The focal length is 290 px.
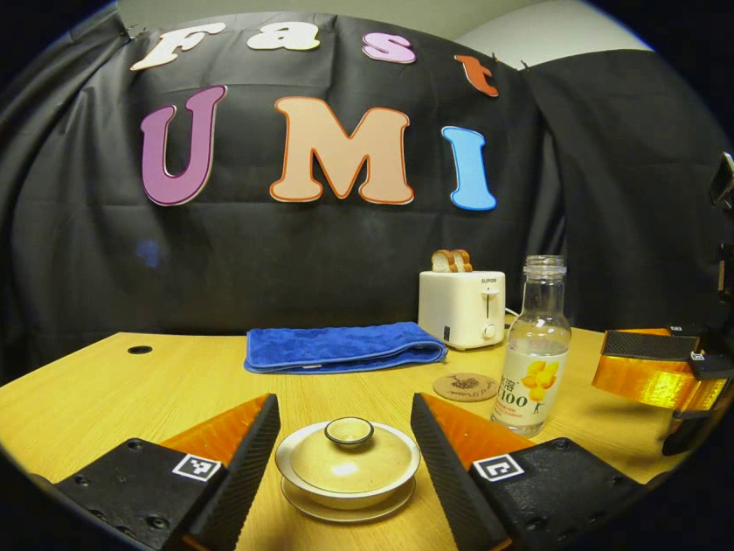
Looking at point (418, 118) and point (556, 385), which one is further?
point (418, 118)

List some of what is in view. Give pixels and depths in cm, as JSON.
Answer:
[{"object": "coaster", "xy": [466, 387], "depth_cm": 31.2}, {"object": "wooden worktop", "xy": [137, 386], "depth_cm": 25.3}, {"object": "teacup", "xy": [347, 468], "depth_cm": 10.8}, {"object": "white toaster", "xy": [461, 307], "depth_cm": 46.6}, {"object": "folded blue towel", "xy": [342, 348], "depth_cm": 44.1}]

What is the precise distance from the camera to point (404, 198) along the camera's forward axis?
64.7 centimetres

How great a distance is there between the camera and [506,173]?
0.72m

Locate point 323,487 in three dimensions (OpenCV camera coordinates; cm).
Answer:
(-1.8, 11.6, 9.7)

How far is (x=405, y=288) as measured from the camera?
66.1cm

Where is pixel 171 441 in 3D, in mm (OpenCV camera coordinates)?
(-76, 76, 72)

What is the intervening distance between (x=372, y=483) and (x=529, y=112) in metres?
1.08

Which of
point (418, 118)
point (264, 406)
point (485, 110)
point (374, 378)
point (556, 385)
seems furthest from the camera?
point (485, 110)

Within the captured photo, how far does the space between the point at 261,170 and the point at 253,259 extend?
0.23 m

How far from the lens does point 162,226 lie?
19.66 inches

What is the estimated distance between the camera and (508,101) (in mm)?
686

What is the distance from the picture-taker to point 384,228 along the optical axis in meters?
0.64

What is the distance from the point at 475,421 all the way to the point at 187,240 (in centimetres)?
63.0

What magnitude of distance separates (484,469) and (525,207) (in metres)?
0.84

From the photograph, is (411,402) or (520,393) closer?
(520,393)

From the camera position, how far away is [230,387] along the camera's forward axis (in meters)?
0.32

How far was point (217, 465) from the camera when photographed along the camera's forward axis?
0.06 metres
